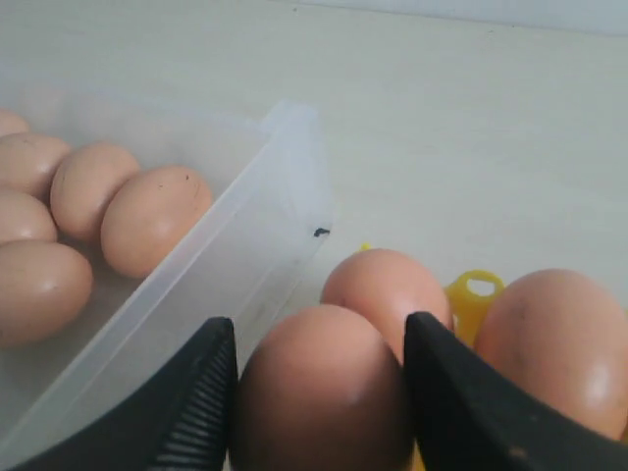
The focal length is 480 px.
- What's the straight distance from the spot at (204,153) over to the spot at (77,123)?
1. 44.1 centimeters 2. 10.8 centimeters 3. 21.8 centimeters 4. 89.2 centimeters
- 2
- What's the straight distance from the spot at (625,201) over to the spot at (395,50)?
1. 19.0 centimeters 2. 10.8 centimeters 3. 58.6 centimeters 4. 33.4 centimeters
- 1
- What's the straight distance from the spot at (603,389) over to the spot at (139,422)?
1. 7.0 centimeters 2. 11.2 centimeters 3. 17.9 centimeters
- 2
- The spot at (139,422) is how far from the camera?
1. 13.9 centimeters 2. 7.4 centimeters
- 2
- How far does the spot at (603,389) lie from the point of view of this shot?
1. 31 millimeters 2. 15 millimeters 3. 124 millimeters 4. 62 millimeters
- 3
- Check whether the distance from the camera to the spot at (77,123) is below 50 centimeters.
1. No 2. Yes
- 2
